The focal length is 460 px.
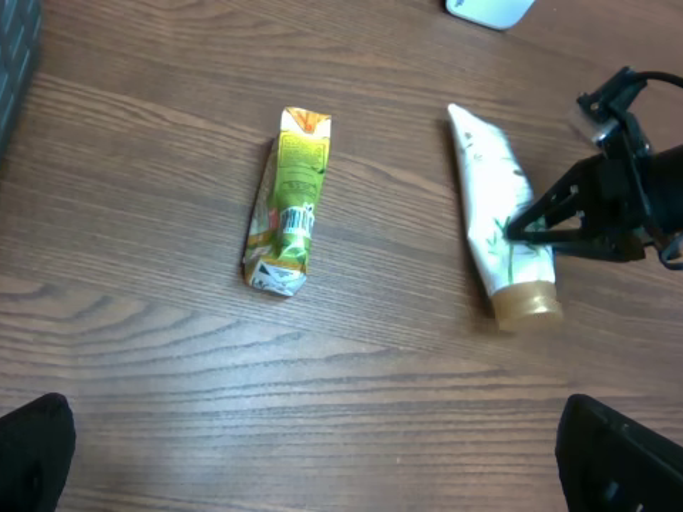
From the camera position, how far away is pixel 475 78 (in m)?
0.50

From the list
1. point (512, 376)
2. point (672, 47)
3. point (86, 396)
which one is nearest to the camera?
point (86, 396)

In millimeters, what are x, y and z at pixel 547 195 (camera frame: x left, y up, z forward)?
(-161, 48, 374)

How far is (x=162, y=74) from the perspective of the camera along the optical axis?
37.7 centimetres

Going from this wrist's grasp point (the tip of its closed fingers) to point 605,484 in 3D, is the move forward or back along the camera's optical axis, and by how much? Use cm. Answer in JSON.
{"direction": "back", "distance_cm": 1.7}

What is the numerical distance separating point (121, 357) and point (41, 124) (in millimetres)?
188

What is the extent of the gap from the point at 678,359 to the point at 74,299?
21.31 inches

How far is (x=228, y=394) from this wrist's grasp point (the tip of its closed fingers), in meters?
0.24

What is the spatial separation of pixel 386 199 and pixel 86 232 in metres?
0.24

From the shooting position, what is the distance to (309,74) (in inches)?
16.80

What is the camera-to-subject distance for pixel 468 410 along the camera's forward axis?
1.245 feet

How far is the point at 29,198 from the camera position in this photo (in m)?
0.31

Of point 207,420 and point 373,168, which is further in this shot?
point 373,168

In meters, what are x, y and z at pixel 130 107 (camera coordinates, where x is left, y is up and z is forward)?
(0.170, 0.120, 0.359)

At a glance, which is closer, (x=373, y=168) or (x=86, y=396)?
(x=86, y=396)

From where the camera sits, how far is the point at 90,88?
0.35 metres

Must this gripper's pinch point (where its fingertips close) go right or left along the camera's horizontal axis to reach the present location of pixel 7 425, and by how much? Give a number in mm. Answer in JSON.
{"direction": "left", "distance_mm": 49}

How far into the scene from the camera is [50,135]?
33.1cm

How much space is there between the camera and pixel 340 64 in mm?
442

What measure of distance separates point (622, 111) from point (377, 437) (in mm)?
302

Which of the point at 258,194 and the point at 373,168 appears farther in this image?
the point at 373,168

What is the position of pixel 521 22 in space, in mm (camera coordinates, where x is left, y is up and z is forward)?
(-209, 273, 551)

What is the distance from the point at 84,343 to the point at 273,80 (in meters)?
0.27

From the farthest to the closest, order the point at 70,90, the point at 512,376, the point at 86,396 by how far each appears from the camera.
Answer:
1. the point at 512,376
2. the point at 70,90
3. the point at 86,396

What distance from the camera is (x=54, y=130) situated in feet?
1.09

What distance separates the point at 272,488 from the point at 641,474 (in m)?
0.29

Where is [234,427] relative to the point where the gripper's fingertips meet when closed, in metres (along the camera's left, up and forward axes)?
(0.067, -0.085, 0.220)
